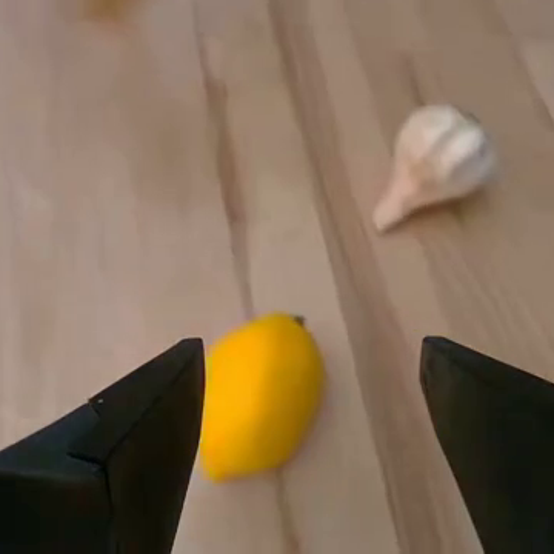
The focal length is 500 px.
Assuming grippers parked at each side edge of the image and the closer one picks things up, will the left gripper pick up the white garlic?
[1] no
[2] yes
[1] no
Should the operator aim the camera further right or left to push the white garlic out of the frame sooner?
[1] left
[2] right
[1] left
